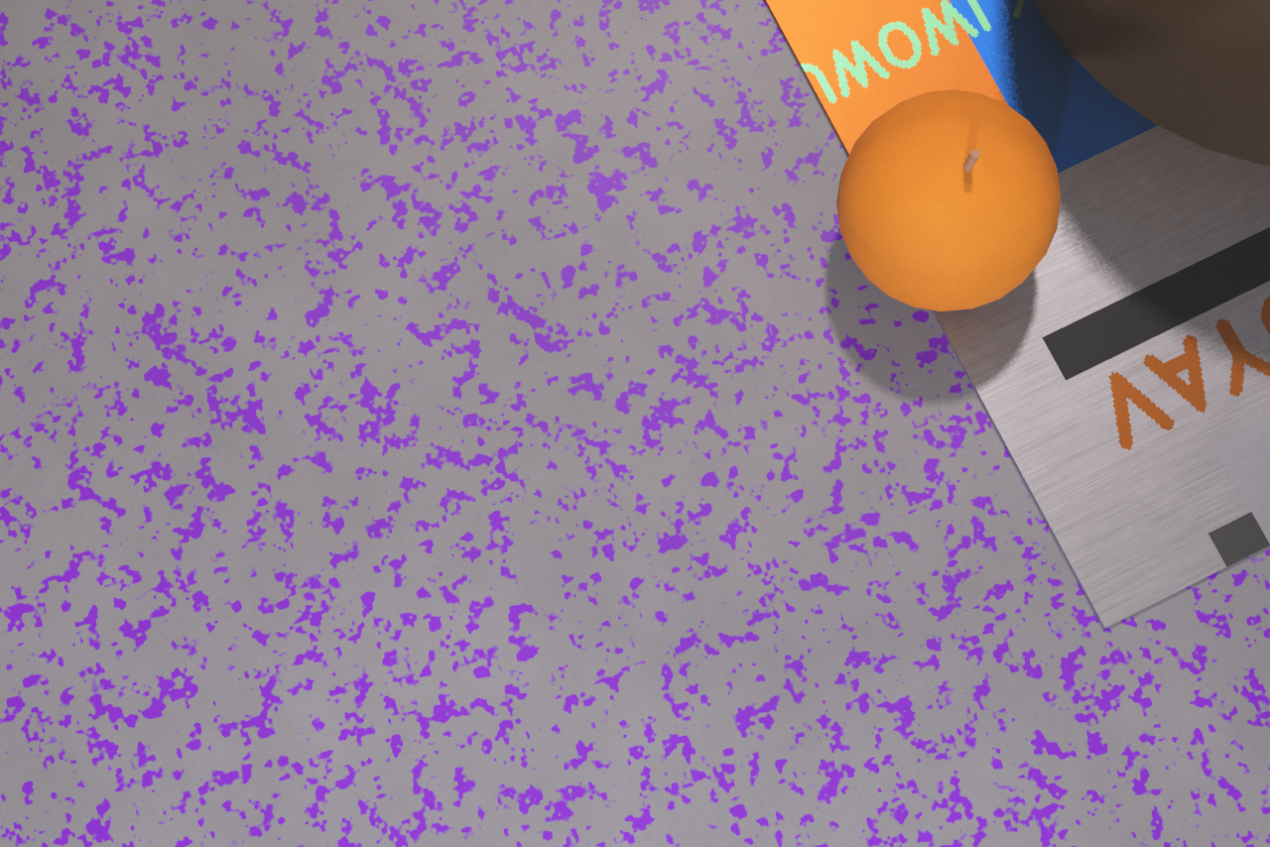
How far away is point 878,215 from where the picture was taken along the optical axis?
44.1 cm

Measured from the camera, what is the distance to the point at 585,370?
0.484 m

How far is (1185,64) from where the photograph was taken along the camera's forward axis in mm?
457

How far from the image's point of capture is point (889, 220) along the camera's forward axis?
0.440 m

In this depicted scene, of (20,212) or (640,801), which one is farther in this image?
(20,212)

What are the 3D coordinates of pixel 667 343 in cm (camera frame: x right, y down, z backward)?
(1.0, -2.4, -48.6)

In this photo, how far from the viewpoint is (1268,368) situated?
482mm

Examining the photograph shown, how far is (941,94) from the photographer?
1.472 feet

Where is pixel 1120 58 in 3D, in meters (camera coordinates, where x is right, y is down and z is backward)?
(0.143, -0.108, -0.478)

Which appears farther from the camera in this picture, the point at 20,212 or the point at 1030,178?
the point at 20,212

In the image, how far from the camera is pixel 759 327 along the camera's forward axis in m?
0.486

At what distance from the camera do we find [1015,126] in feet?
1.447

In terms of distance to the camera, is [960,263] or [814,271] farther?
[814,271]

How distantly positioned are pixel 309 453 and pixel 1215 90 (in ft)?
0.924

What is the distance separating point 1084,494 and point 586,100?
0.628 ft

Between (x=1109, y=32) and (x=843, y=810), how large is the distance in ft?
0.780

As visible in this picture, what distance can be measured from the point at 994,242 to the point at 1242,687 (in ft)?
0.493

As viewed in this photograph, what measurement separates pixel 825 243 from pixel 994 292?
6.2 cm

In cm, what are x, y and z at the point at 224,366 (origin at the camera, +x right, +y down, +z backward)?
(-12.3, -1.7, -48.5)

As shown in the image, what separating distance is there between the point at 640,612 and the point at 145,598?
0.144m

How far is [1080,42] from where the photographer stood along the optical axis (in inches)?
19.28
